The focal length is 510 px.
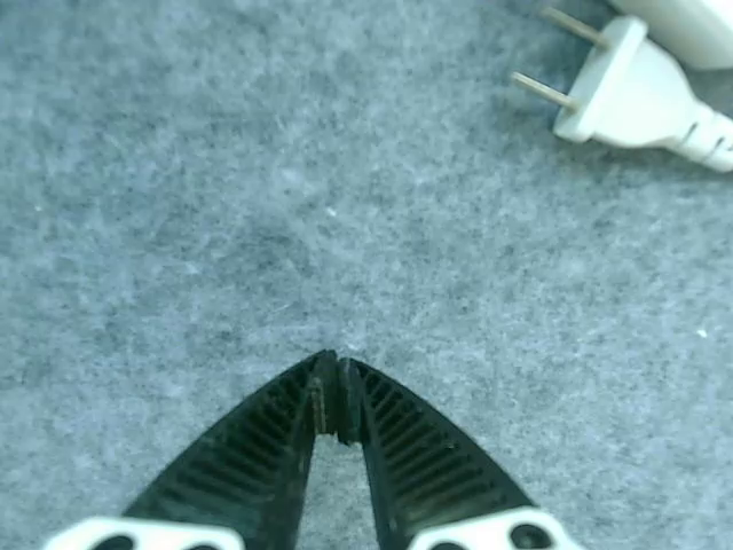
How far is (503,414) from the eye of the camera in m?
0.13

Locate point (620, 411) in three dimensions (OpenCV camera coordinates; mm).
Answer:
(61, 34, 131)

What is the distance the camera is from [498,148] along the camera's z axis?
0.375 feet

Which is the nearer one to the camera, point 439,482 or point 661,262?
point 439,482

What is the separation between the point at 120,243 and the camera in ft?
0.39

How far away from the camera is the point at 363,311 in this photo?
12.4 cm

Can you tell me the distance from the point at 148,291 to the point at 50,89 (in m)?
0.05

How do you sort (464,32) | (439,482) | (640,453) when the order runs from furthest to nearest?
1. (640,453)
2. (464,32)
3. (439,482)

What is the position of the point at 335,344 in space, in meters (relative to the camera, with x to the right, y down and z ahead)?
(-0.011, 0.017, 0.127)

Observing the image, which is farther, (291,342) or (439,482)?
(291,342)

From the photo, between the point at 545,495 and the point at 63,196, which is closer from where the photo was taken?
the point at 63,196

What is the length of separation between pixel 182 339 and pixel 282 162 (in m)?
0.05

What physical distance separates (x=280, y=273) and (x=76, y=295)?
1.94 inches

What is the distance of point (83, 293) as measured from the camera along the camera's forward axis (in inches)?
4.87

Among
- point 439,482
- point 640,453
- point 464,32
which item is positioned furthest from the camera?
point 640,453

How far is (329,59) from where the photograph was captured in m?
0.11

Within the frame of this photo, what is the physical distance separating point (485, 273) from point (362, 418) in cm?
4.4

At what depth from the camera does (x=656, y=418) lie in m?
0.13

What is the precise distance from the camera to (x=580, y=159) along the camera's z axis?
115 mm

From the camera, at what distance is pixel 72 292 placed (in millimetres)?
124

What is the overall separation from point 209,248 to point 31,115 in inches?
1.85

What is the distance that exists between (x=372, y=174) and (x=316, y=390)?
4.9 cm

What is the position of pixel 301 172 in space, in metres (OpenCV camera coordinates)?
(-0.017, -0.023, 0.116)
